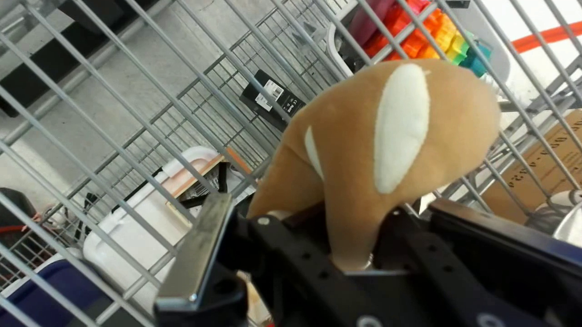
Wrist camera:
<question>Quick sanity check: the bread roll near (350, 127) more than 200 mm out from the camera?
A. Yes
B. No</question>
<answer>B. No</answer>
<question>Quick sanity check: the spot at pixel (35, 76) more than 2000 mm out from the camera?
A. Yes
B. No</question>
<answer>B. No</answer>
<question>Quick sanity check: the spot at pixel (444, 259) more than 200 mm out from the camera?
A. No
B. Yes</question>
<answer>A. No</answer>
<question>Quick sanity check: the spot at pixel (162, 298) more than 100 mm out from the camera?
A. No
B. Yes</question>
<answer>A. No</answer>
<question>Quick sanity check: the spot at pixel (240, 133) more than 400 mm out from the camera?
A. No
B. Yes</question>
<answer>B. Yes</answer>
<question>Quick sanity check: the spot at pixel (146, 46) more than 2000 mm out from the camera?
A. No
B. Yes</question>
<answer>A. No</answer>
